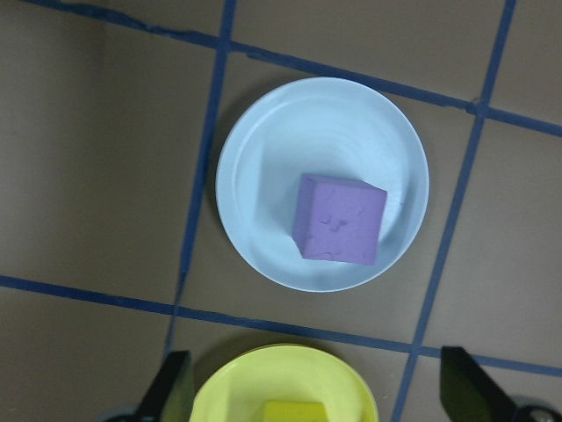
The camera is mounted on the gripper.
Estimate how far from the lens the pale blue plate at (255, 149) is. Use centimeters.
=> 35.4 cm.
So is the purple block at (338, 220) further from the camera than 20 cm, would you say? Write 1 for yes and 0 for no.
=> 1
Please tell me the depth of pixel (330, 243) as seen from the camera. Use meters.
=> 0.314 m.
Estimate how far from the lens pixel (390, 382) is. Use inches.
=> 16.3 in.
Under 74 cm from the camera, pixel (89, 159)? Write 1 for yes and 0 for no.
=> 1
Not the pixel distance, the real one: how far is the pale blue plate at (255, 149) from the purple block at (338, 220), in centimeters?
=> 10.0 cm.
